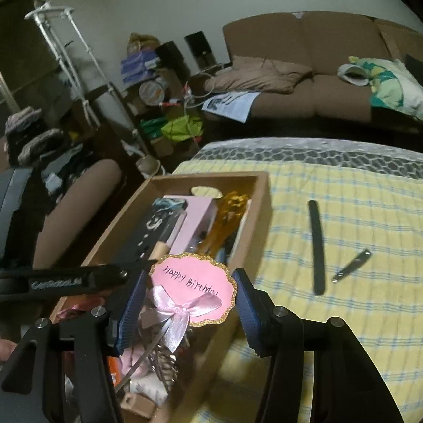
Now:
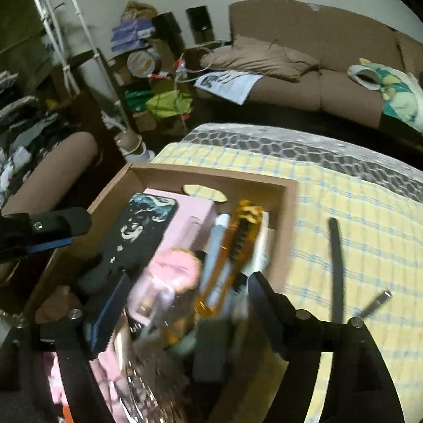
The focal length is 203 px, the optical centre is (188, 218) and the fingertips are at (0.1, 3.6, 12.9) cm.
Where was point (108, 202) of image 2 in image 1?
[134, 207]
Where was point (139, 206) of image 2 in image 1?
[159, 207]
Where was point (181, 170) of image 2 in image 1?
[187, 176]
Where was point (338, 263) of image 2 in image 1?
[317, 233]
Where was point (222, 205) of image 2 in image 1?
[219, 200]
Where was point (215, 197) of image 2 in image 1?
[214, 195]
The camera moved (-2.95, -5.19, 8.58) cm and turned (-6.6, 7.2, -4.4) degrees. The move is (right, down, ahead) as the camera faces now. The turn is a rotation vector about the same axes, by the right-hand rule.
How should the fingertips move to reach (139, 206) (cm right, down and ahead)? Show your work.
In image 1: (159, 207)
Lens distortion: small
Without the rotation = (159, 207) rotated by (6.6, -7.2, 4.4) degrees = (134, 179)
Disparity in y = 179 − 206 = -27 px
Pixels from centre = 179 − 218 = -39 px
Depth = (focal length × move down − pixels from centre × move ahead) ÷ disparity = (203 × (-5.19) − (-39) × 8.58) ÷ (-27) = (-1053.57 − (-334.62)) ÷ (-27) = -718.95 ÷ (-27) = 26.6 cm
Right of the camera ≈ -6.6 cm
Down from the camera ≈ -1.6 cm
From the fingertips = (right, down, depth) − fingertips = (-6.6, -1.6, 26.6) − (0.1, 3.6, 12.9) = (-6.7, -5.2, 13.7) cm
Between the fingers? no
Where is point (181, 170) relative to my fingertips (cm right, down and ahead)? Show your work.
In image 1: (187, 176)
Lens distortion: too large to triangulate
Depth ≈ 24.3 cm
Right of the camera ≈ -0.9 cm
Down from the camera ≈ -5.9 cm
From the fingertips = (right, down, depth) − fingertips = (-0.9, -5.9, 24.3) − (0.1, 3.6, 12.9) = (-1.0, -9.5, 11.4) cm
Between the fingers? no
